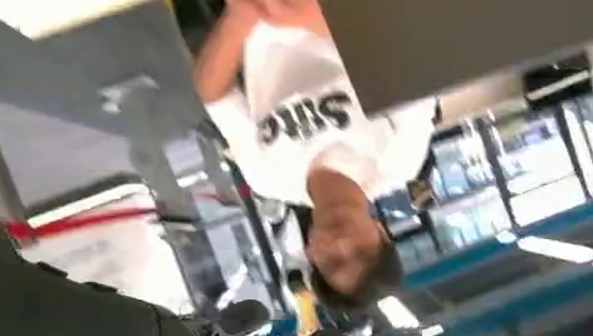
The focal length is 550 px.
the spot at x=320, y=178 camera range:
1.26 m
the spot at x=331, y=156 camera distance:
1.25 m
distance camera to the spot at x=246, y=121:
1.22 m
the spot at x=459, y=54 camera depth:
0.44 m
estimated 3D distance, the spot at x=331, y=156 to the spot at x=346, y=223:
0.16 m
the spot at x=511, y=20 observed depth:
0.45 m
distance between the spot at x=246, y=121 and the spot at x=320, y=178:
0.21 m
